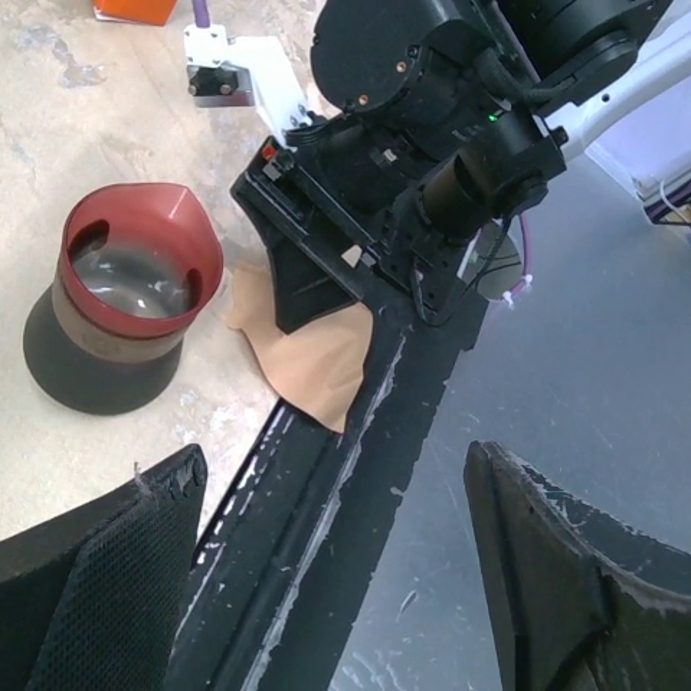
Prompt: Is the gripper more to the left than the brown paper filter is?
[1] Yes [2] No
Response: [2] No

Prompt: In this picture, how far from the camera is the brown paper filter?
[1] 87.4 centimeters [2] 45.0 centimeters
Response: [2] 45.0 centimeters

